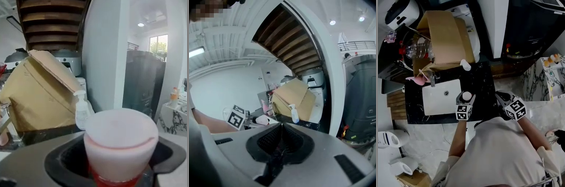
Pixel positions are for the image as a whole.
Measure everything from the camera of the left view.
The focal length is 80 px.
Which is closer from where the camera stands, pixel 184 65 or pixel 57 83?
pixel 57 83

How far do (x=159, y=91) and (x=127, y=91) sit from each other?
722 millimetres

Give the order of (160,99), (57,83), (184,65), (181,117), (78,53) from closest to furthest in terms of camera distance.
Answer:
(57,83), (181,117), (184,65), (160,99), (78,53)

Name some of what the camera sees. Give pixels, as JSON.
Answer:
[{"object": "red bottle", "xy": [120, 144]}]

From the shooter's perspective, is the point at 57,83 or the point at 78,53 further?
the point at 78,53

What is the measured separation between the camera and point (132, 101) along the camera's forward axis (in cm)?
82.7

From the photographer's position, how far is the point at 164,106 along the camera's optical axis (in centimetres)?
58.0

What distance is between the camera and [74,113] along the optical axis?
36.3 cm

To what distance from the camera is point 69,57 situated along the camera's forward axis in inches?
47.54

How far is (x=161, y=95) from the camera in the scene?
91.1cm

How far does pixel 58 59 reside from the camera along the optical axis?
3.804 feet

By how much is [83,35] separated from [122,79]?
227.2 cm

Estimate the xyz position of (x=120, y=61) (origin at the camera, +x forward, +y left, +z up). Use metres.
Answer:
(0.580, -0.204, 0.260)

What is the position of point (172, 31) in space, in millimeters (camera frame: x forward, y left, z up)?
(572, -1031, 930)

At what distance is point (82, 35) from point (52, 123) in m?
2.599

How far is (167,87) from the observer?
0.807 meters

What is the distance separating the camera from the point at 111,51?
641 millimetres

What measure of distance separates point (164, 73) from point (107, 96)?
101.7cm
